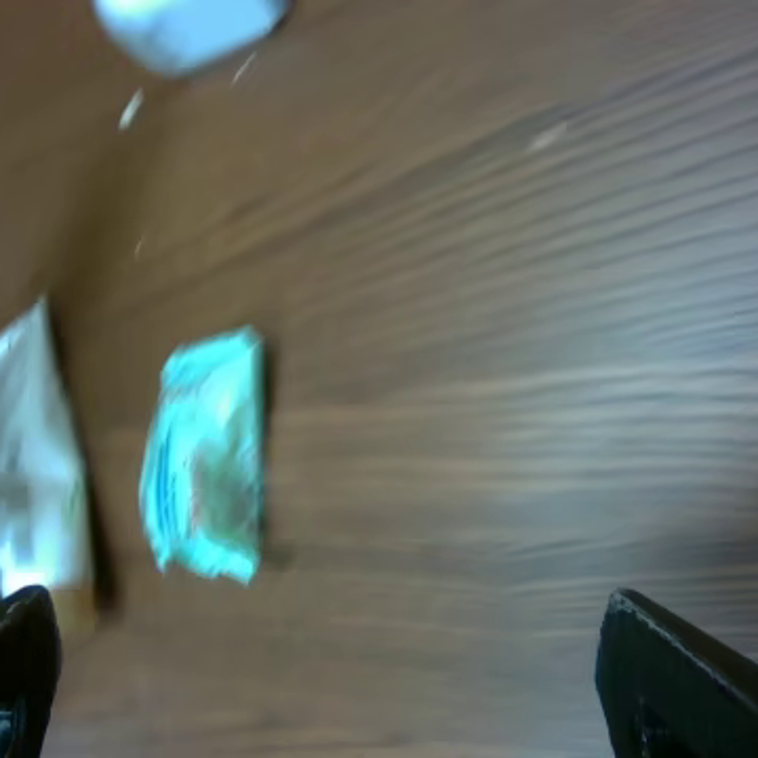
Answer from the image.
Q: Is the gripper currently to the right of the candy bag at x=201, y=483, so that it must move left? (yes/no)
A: yes
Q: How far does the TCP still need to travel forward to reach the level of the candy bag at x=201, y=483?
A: 218 millimetres
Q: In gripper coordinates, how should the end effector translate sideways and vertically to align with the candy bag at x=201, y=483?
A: left: 63 millimetres and down: 121 millimetres
